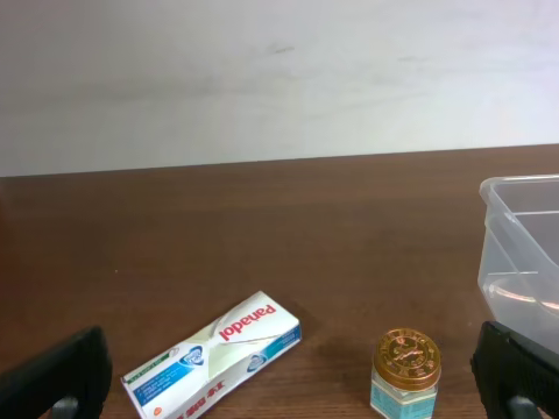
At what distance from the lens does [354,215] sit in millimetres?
463

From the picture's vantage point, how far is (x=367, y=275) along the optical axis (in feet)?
1.206

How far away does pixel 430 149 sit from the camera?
1.992 ft

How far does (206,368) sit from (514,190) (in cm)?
27.3

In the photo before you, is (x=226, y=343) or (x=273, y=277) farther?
(x=273, y=277)

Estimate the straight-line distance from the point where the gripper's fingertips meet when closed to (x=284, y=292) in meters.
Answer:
0.267

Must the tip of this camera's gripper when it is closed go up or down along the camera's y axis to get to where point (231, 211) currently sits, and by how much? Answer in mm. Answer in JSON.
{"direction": "up", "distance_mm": 32}

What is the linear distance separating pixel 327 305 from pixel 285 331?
0.066 meters

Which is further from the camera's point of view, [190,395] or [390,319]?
[390,319]

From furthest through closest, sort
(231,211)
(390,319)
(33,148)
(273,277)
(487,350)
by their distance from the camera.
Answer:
1. (33,148)
2. (231,211)
3. (273,277)
4. (390,319)
5. (487,350)

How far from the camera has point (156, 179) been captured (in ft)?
1.989

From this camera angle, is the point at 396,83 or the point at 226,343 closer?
the point at 226,343

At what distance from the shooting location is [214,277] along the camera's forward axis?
387mm

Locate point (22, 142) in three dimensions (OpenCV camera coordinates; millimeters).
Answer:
(-429, -112, 646)

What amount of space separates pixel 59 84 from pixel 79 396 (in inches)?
24.86

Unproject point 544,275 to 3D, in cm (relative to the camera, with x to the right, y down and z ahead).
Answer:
(16.4, 4.1, 22.5)

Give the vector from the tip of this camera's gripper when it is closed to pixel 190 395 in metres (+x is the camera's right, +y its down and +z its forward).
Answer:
(-0.060, 0.084, 0.146)

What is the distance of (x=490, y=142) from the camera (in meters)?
0.595

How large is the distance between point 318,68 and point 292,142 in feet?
0.401

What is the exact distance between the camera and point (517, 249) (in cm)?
25.2

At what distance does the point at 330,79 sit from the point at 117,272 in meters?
0.392

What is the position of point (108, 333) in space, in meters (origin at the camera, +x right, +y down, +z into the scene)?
(-0.149, 0.109, 0.336)

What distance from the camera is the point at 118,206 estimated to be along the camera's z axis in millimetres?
539

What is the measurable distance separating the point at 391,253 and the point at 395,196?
0.124 m

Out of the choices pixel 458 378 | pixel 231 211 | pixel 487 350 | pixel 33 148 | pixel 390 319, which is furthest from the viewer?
pixel 33 148

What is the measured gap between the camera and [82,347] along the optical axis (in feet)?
0.280

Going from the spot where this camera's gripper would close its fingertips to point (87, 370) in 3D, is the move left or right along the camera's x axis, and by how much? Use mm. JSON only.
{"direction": "left", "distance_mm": 47}
